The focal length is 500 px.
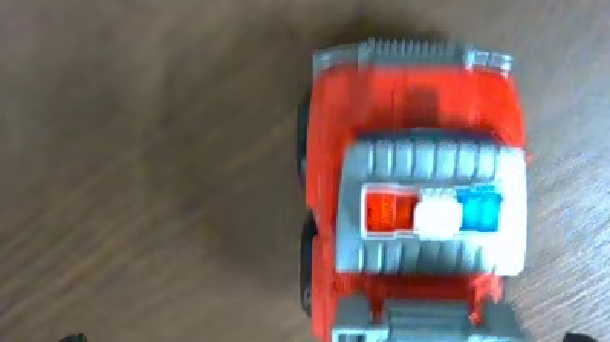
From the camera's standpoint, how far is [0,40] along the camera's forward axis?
169 millimetres

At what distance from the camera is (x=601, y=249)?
171 millimetres

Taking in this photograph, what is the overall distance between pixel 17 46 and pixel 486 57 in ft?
0.49

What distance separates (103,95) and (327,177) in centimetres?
9.3

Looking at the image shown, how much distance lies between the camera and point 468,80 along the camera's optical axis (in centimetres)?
12.5

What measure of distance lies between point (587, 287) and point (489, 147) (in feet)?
0.35

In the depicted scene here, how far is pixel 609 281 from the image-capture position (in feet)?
0.57

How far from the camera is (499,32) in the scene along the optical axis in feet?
0.51

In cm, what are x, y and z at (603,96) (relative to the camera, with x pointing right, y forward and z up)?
(9.7, 15.8, 2.4)

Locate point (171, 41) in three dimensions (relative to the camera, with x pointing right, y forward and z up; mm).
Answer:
(-44, 165, 42)

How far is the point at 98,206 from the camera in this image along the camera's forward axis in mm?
182

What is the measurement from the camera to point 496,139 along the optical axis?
10.6cm

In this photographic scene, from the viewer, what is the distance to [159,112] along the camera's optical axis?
0.17 metres

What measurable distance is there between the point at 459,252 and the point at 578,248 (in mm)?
94

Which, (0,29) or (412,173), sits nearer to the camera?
(412,173)

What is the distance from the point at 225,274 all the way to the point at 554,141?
12.4cm

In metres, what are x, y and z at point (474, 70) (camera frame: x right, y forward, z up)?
(0.044, 0.128, 0.026)

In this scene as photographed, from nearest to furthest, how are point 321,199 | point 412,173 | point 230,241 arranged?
point 412,173
point 321,199
point 230,241

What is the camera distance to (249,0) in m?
0.16

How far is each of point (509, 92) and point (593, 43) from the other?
2.00 inches

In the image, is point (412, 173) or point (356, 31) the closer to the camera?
point (412, 173)

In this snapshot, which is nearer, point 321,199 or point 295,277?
point 321,199

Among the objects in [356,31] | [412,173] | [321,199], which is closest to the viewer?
[412,173]
